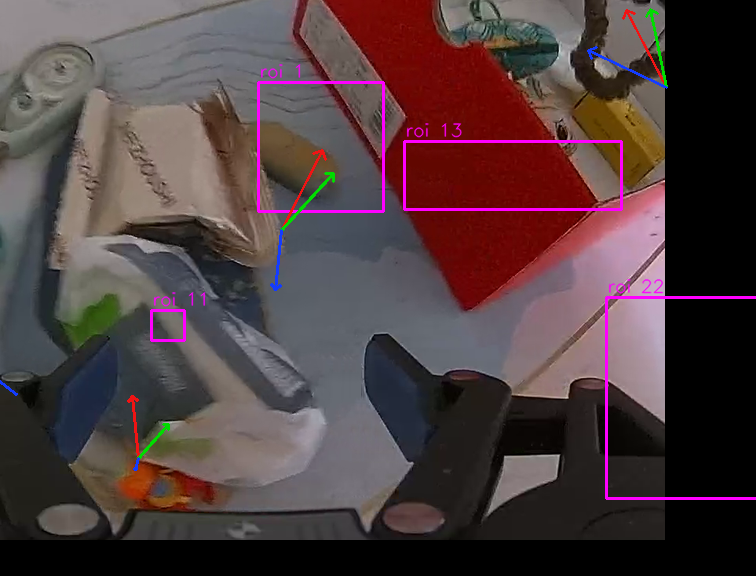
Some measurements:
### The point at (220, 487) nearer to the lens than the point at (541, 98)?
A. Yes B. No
A.

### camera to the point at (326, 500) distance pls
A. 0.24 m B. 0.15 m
A.

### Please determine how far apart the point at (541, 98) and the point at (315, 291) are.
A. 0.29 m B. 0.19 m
B.

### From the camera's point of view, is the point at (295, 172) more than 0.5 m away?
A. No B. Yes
A.

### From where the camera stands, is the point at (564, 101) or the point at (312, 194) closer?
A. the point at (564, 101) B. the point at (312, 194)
B.

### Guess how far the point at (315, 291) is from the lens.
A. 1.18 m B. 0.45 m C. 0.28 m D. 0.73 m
C.

